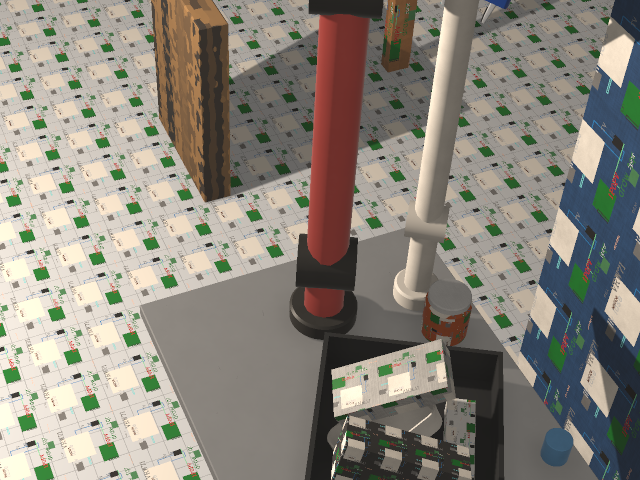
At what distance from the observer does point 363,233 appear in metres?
3.215

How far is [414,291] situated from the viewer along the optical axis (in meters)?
2.039

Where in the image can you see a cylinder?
(556,447)

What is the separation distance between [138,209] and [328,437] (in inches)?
62.31

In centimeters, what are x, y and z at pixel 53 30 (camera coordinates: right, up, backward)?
(-89.9, 70.7, -383.2)

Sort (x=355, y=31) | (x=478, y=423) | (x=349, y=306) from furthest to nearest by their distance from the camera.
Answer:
(x=349, y=306)
(x=478, y=423)
(x=355, y=31)

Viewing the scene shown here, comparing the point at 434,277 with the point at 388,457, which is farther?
the point at 434,277

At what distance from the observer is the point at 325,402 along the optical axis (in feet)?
6.221

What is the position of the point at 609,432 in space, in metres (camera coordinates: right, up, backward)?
(0.625, -0.415, -2.450)

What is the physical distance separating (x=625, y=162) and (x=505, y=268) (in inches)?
40.79

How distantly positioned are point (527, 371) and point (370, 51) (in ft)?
4.903

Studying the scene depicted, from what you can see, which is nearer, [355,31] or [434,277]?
[355,31]

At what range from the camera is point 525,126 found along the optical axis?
11.770 ft

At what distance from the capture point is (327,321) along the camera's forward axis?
198.0cm

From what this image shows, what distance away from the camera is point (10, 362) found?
9.298ft

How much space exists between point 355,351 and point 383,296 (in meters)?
0.181

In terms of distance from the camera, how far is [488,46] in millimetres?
3884

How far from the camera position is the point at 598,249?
229.9 centimetres
